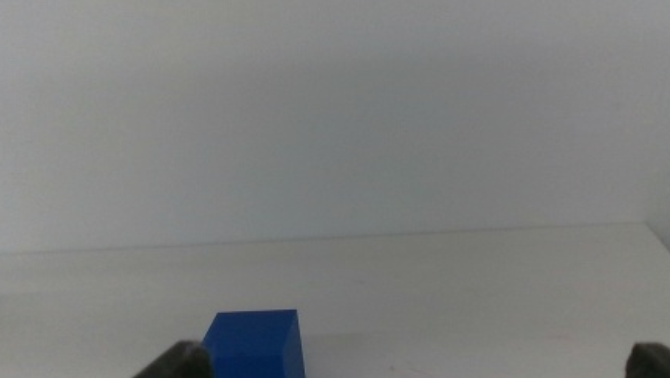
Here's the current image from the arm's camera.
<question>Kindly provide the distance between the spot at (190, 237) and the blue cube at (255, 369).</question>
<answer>12.6 in</answer>
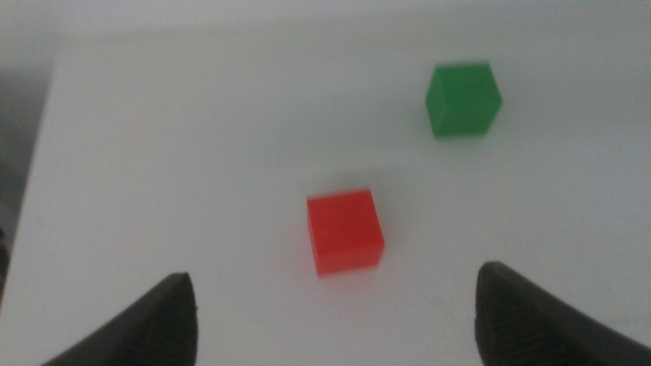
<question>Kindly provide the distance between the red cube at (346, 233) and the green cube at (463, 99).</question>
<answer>6.7 in</answer>
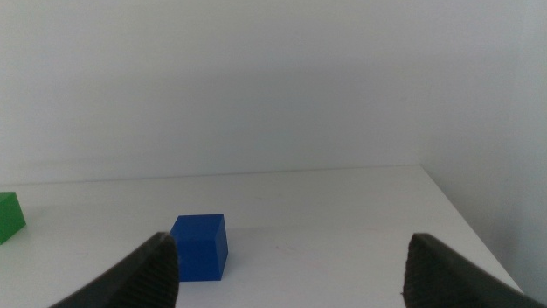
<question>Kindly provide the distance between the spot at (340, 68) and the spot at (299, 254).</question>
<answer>12.0 in</answer>
